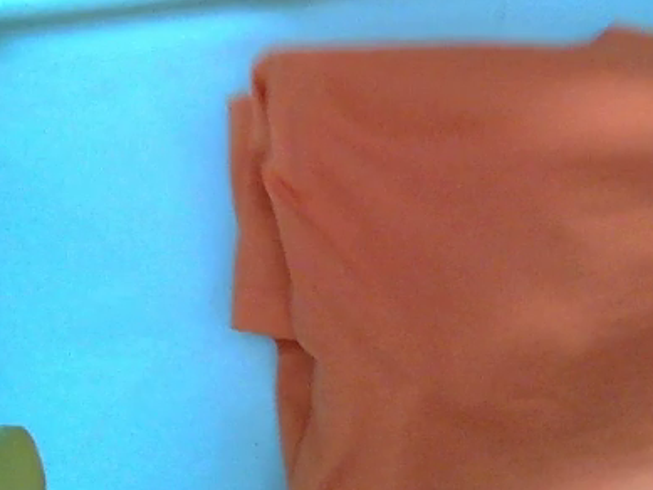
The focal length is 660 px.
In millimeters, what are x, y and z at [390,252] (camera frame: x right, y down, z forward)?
(25, 3, 259)

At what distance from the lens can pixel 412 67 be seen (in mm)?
254

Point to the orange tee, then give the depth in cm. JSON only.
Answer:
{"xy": [548, 316], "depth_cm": 26.2}

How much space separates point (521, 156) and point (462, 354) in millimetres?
83

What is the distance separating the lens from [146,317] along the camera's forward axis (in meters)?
0.283

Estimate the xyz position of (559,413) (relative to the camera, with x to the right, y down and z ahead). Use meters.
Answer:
(0.091, 0.066, 0.258)

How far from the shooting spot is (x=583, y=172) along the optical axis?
26.7cm

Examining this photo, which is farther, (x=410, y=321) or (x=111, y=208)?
(x=111, y=208)

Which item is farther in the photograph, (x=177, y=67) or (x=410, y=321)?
(x=177, y=67)

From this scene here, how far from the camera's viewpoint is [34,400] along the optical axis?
27.5 centimetres

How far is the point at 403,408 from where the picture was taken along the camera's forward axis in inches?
10.06

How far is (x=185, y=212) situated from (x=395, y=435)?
0.427 feet

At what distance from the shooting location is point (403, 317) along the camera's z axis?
26.0 cm

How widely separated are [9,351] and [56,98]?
11.5cm

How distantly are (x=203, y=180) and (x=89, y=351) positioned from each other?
0.087 metres

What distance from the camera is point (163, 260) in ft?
0.946

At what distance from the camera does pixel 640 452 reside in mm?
249
